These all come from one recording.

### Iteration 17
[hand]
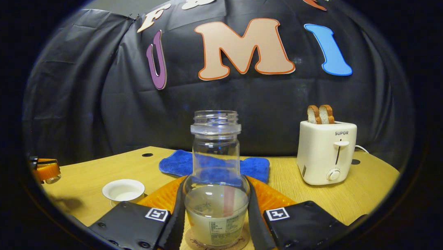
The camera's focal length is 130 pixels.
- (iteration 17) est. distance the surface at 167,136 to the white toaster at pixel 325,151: 65 cm
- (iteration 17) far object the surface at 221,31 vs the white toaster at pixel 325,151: the surface at 221,31

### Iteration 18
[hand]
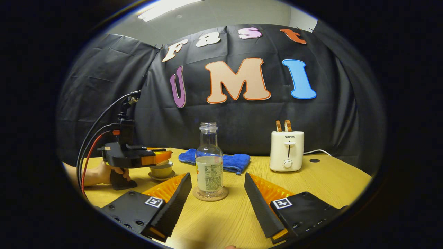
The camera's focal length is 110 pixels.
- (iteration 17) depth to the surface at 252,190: 11 cm
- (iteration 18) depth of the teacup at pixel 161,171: 27 cm
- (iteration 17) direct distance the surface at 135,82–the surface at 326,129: 84 cm
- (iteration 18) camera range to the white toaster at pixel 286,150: 33 cm
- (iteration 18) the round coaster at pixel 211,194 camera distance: 22 cm
